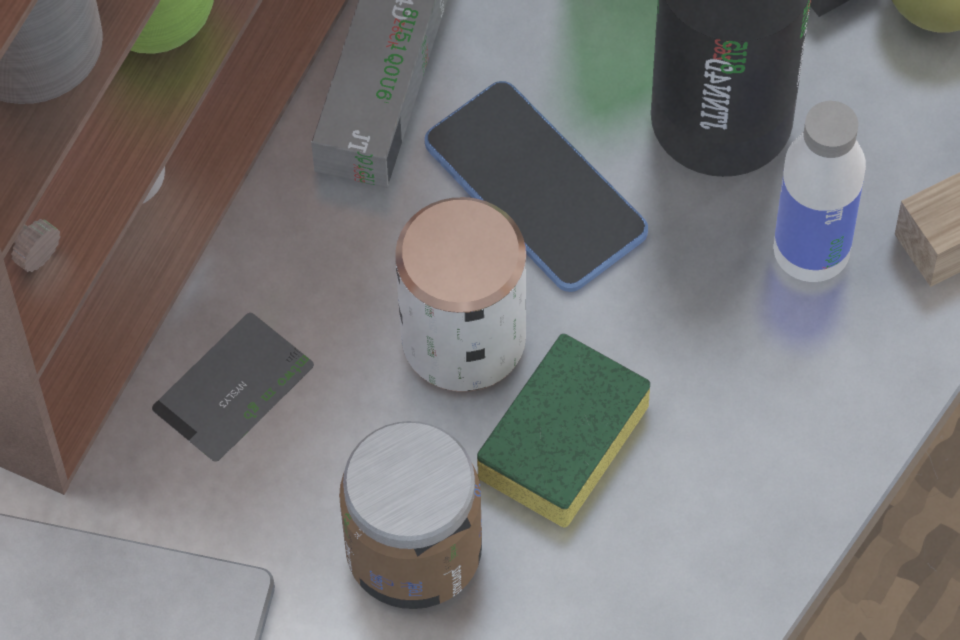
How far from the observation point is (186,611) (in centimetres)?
191.0

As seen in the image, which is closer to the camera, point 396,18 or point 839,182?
point 839,182

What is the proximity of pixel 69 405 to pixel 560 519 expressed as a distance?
0.976 ft

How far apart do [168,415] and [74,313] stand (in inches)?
5.81

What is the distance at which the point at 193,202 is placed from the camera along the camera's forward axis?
2038mm

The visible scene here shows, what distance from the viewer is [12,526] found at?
76.21 inches

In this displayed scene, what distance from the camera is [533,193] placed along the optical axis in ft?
6.681

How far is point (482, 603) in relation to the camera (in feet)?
6.310

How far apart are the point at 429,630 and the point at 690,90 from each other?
351 mm

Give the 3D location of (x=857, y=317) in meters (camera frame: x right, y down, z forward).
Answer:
(0.225, -0.001, 2.004)

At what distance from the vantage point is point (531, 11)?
2.106m

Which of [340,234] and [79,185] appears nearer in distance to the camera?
[79,185]

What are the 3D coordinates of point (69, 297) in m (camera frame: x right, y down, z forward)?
(-0.226, -0.012, 1.853)

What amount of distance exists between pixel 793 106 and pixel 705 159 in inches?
2.43

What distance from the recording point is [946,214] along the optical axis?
1.989m

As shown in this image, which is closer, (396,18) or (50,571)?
(50,571)

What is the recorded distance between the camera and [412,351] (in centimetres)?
196.6
